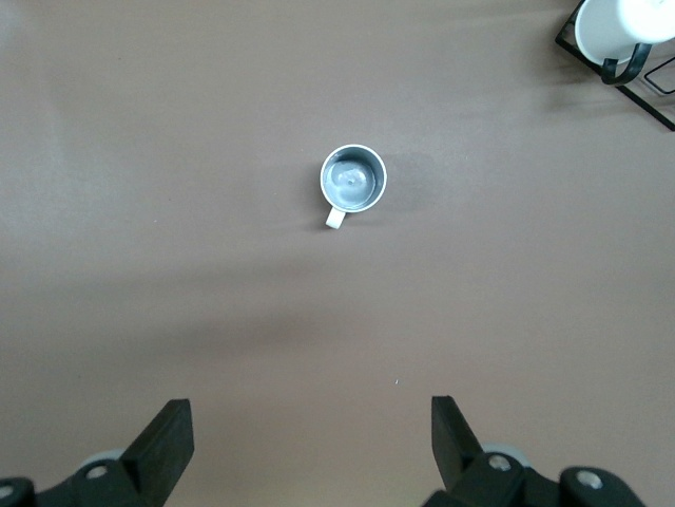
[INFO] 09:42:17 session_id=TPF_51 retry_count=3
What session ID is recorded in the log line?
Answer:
TPF_51
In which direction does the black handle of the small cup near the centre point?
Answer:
The handle of that small cup is white rather than black, and it points towards the lower left.
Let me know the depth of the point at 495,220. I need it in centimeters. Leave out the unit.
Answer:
60.4
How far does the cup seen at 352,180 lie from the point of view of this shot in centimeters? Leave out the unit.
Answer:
58.9
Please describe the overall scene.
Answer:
A small cup stands on a plain, greyish-brown surface viewed from above. Two dark gripper fingers extend into view at the bottom, and a white vessel with a black handle is partly visible on a black wire rack in the upper right corner.
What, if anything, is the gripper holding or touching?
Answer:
Nothing.
